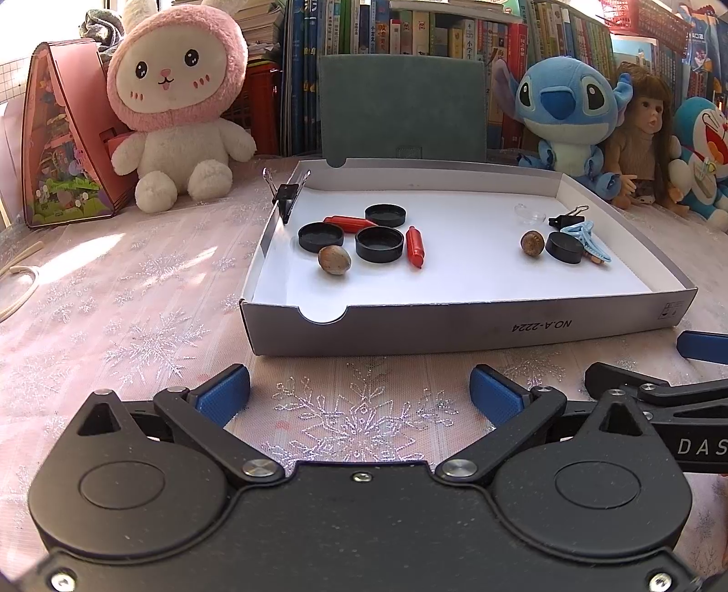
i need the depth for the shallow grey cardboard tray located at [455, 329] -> 155 mm
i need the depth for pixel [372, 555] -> 39 mm
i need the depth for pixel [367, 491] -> 54 mm
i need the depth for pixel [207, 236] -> 263 mm
